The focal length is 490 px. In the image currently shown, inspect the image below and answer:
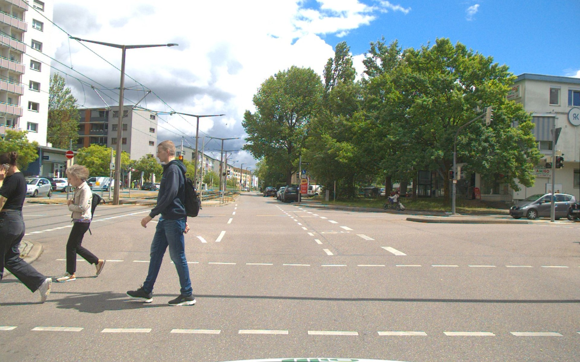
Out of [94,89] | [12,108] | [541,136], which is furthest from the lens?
[12,108]

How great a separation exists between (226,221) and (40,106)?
200 ft

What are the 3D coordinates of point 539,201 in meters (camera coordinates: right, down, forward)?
(14.54, 1.30, 29.05)

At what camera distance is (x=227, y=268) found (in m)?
8.62

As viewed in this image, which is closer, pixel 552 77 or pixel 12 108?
pixel 552 77

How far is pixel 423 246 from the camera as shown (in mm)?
11884

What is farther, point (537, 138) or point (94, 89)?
point (537, 138)

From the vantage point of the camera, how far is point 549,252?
1103 cm

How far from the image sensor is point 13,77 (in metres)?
65.8

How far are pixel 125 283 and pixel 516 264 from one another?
7.04 metres

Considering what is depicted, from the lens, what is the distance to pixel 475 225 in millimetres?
18987

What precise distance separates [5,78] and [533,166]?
209ft

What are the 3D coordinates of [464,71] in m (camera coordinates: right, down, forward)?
(12.50, -7.47, 35.92)

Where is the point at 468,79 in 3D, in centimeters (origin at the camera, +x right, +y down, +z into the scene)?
(1244, -672, 3495)

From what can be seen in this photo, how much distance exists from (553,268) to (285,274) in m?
4.94

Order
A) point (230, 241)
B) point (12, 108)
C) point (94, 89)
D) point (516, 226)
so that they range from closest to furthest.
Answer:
1. point (230, 241)
2. point (516, 226)
3. point (94, 89)
4. point (12, 108)

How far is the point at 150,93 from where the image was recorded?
101 feet

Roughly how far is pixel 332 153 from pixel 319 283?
36.2 m

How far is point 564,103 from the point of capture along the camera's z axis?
134 ft

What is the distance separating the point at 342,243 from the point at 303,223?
6464mm

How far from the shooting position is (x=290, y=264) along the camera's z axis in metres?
9.05

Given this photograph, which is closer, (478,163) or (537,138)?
(478,163)

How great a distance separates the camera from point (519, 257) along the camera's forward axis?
10.2 meters
